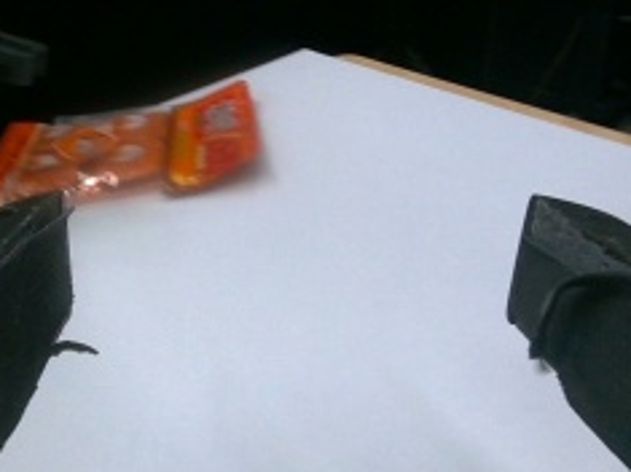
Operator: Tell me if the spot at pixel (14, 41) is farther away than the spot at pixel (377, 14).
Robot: No
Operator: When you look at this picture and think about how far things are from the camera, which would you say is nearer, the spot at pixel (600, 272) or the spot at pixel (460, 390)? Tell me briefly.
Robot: The spot at pixel (600, 272) is closest.
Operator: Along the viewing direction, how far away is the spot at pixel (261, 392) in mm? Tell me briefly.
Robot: Approximately 318 millimeters.
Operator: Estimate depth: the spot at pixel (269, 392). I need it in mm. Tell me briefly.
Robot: Roughly 318 millimeters.
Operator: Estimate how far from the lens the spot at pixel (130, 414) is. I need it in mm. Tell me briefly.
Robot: That's 311 millimeters.
